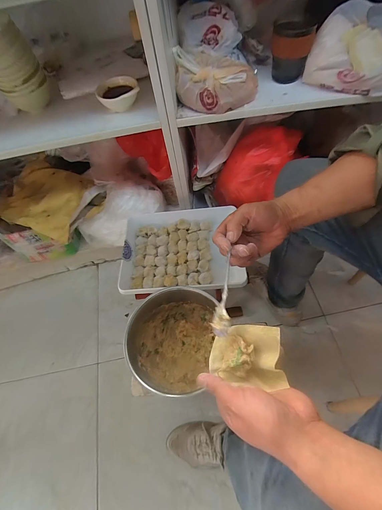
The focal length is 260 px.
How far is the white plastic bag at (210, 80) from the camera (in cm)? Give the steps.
Edges: (175, 79), (257, 79)
Physical size ≈ 19.2 cm
Size in pixels = 257 - 175 = 82 px
Distance from the camera = focal length · physical size / size in pixels = 260 · 19.2 / 82 = 60.9 cm
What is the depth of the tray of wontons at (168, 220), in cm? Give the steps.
Edges: (117, 280), (246, 271)
Physical size ≈ 34.9 cm
Size in pixels = √((246 - 117)² + (280 - 271)²) = 129 px
Distance from the camera = focal length · physical size / size in pixels = 260 · 34.9 / 129 = 70.3 cm
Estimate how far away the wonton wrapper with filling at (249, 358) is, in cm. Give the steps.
Edges: (209, 372), (284, 372)
Physical size ≈ 9.4 cm
Size in pixels = 284 - 209 = 75 px
Distance from the camera = focal length · physical size / size in pixels = 260 · 9.4 / 75 = 32.6 cm
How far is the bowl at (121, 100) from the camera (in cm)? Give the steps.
Edges: (95, 92), (138, 92)
Physical size ≈ 10.5 cm
Size in pixels = 138 - 95 = 43 px
Distance from the camera = focal length · physical size / size in pixels = 260 · 10.5 / 43 = 63.5 cm
